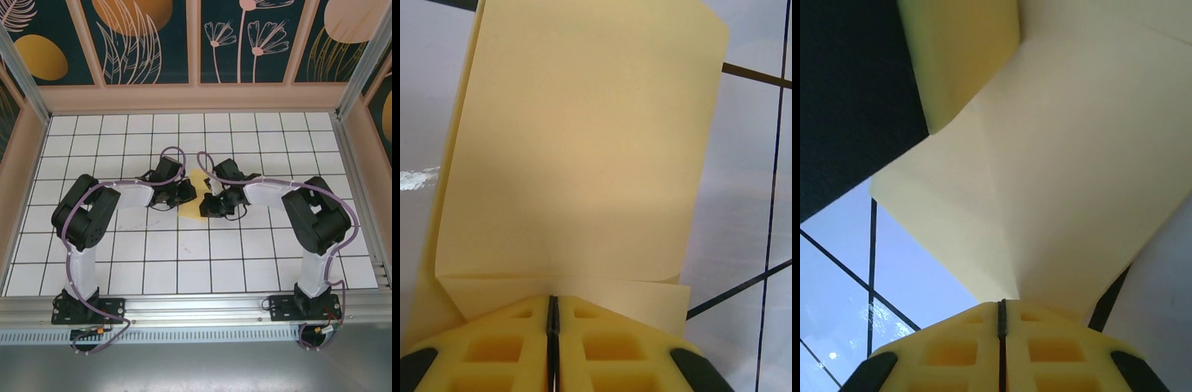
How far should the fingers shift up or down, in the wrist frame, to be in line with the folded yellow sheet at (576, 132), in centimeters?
up 4.4 cm
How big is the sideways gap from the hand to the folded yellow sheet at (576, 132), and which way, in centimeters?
right 0.6 cm
